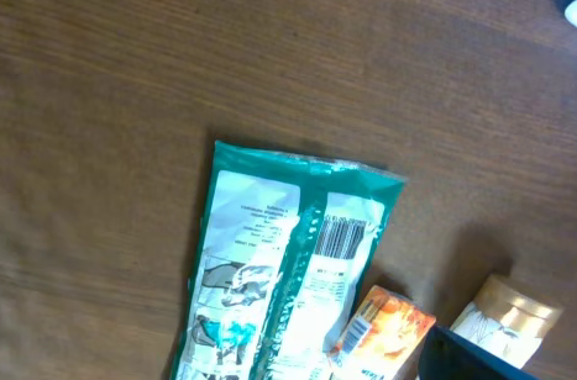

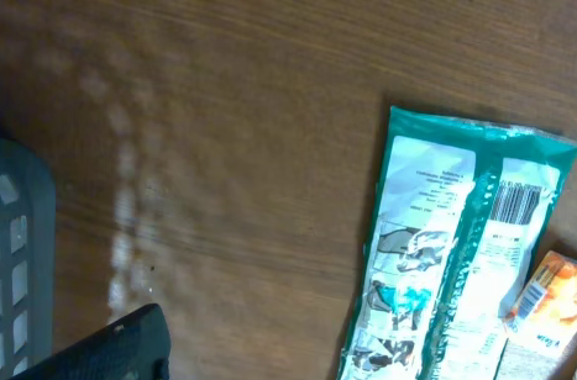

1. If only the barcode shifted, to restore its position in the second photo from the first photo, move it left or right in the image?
Right.
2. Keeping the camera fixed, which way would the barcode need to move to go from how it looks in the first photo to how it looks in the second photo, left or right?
Right.
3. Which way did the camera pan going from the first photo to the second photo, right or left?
Left.
